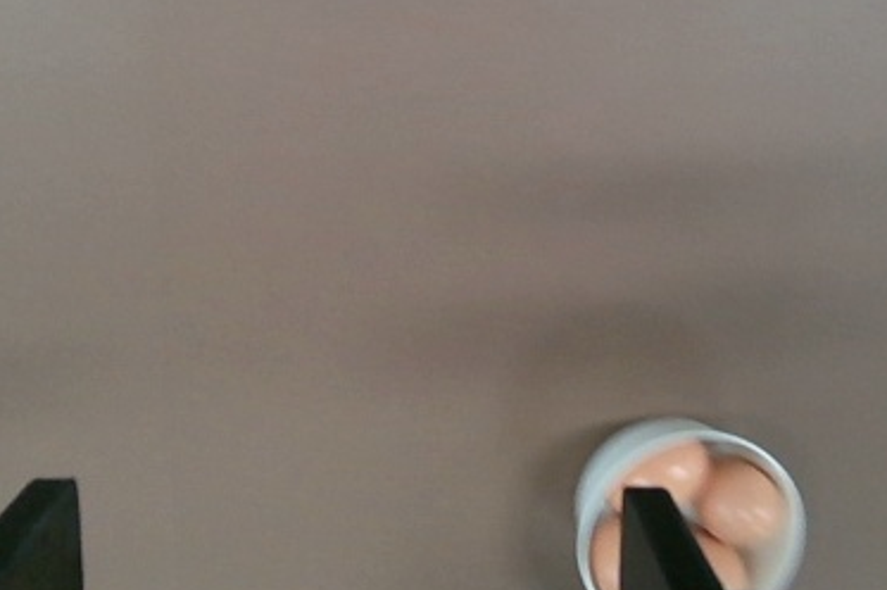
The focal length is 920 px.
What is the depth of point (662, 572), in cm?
12.2
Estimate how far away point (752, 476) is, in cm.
48.5
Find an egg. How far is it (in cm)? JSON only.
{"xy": [743, 510], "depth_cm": 47.4}
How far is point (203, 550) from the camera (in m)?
0.493
